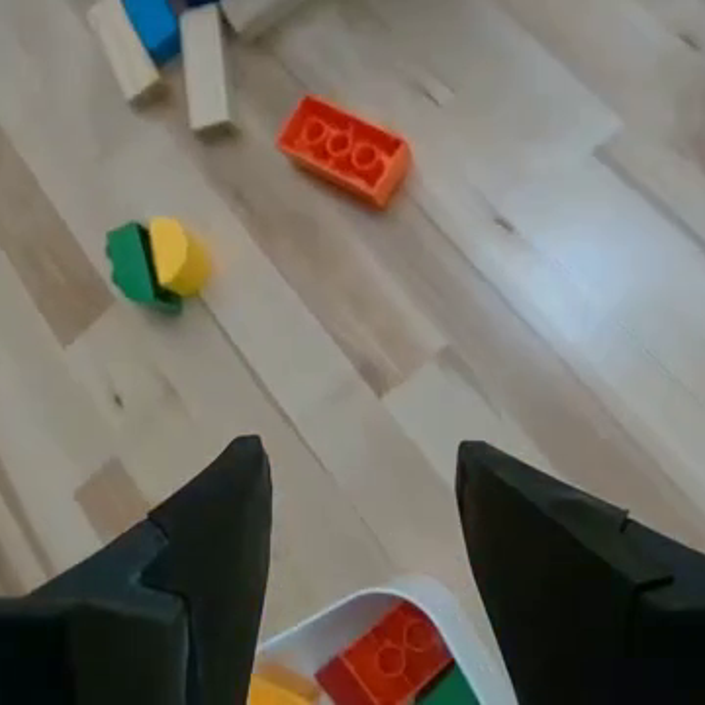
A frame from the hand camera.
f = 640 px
Question: Which word wrongly describes where the orange block at (333, 143) is relative to the blue block at (165, 47), left or right?
Answer: left

Question: From the camera's angle, does the blue block at (165, 47) head right if it's pushed at the orange block at (333, 143)?
Answer: yes

